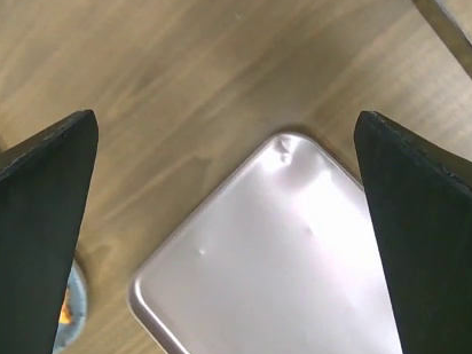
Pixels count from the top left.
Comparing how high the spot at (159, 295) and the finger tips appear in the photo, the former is lower.
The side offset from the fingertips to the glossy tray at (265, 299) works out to 28mm right.
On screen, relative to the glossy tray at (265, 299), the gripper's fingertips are higher.
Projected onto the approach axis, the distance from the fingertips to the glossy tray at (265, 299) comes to 11mm.
